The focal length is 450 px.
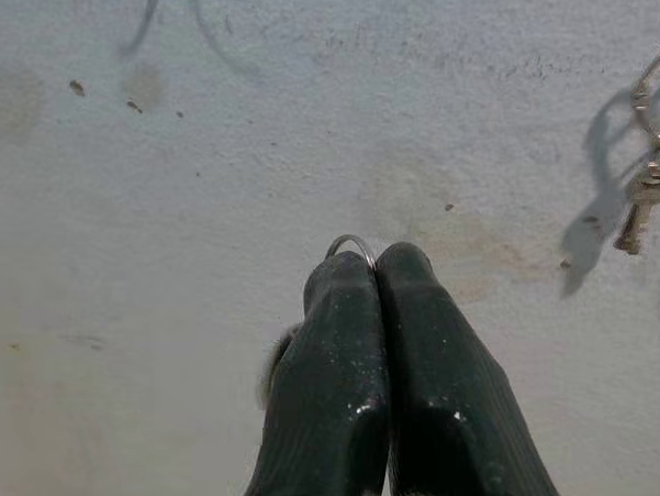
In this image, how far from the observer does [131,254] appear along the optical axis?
0.286 metres

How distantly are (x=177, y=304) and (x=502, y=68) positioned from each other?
0.769ft

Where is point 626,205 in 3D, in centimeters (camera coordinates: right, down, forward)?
(13.7, -2.0, 20.3)

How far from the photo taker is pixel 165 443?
0.356 m

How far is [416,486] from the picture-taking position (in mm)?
62

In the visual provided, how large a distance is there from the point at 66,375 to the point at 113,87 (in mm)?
234

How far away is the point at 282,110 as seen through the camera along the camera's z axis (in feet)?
0.739

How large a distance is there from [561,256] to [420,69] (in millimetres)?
115

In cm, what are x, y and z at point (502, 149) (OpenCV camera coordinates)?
(8.0, -4.6, 20.7)

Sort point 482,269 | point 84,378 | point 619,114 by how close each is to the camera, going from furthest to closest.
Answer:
point 84,378, point 482,269, point 619,114

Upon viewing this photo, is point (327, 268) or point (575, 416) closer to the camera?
point (327, 268)

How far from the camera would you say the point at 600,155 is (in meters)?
0.198

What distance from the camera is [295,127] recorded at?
227 millimetres

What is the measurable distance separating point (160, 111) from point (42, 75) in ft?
0.237

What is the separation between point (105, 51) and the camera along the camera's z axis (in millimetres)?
233

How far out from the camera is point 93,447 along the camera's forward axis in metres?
0.379

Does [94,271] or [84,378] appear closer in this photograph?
[94,271]

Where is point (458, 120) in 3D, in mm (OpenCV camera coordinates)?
(60, -59, 207)

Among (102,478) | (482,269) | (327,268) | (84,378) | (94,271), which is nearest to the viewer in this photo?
(327,268)

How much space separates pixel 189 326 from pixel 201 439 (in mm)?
105

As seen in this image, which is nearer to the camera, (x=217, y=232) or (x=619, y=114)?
(x=619, y=114)

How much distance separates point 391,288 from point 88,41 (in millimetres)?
238

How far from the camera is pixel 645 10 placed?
0.173m
